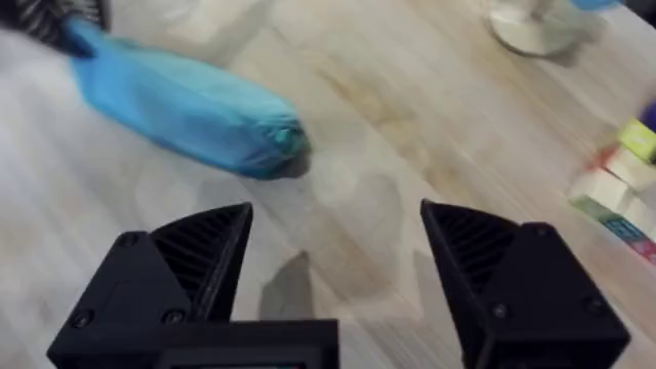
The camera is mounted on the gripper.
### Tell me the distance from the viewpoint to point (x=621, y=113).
0.385 metres

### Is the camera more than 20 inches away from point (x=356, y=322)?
no

